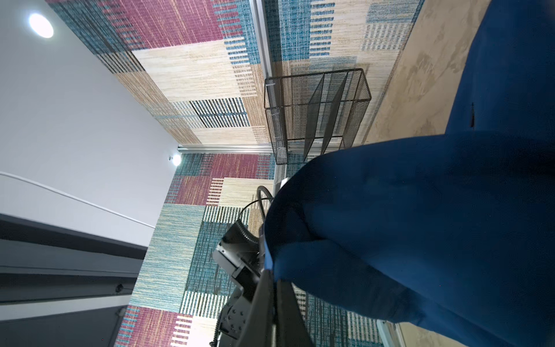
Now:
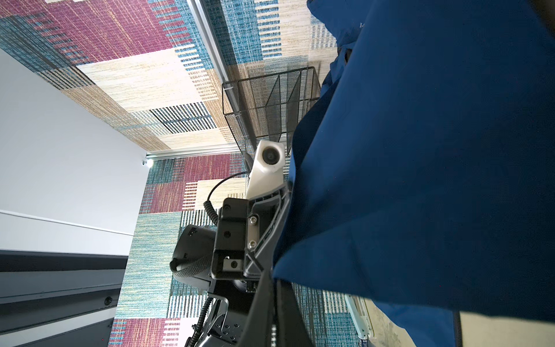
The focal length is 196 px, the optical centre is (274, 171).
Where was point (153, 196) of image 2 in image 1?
[180, 187]
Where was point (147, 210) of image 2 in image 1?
[172, 200]
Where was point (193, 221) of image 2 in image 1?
[215, 217]
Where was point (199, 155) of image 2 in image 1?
[228, 152]
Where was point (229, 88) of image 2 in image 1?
[271, 85]
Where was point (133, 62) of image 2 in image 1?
[183, 51]
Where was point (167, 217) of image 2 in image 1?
[191, 209]
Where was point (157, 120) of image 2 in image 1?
[194, 112]
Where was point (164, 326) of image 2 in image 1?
[176, 321]
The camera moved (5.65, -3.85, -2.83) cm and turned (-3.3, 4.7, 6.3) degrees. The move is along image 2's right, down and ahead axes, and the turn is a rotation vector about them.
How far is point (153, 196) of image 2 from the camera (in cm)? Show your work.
Same point in image 1: (180, 187)
Lens distortion: small
With the camera's turn undone = (180, 187) rotated by (3.3, -4.7, -6.3) degrees = (162, 188)
Shift in x = 162 - 153 = 9 px, too small to triangulate
Estimated depth ≈ 97.2 cm
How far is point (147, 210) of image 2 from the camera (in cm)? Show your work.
Same point in image 1: (172, 200)
Lens distortion: small
With the camera's turn undone = (172, 200) rotated by (3.3, -4.7, -6.3) degrees = (155, 202)
Shift in x = 155 - 147 = 8 px, too small to triangulate
Estimated depth ≈ 94.7 cm
